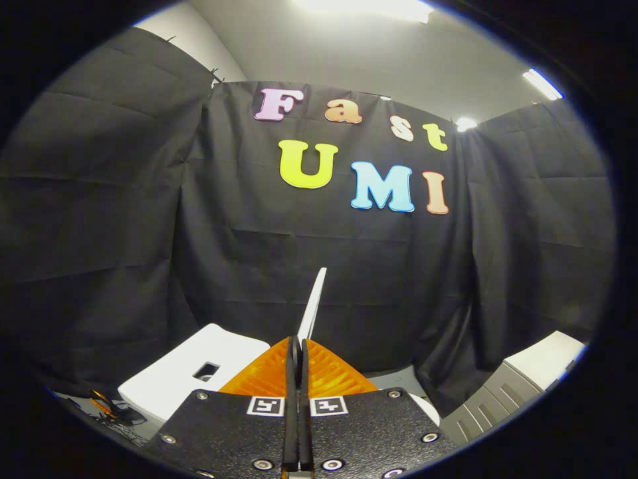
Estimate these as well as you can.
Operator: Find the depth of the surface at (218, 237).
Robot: About 40.8 in
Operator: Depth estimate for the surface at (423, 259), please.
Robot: About 46.5 in
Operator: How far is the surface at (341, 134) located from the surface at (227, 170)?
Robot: About 28.5 in
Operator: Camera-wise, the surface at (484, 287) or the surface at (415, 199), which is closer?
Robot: The surface at (484, 287)
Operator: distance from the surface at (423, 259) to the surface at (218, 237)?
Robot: About 45.3 in
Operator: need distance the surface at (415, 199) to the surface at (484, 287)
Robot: About 27.9 in
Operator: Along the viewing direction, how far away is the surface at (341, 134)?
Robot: About 47.3 in
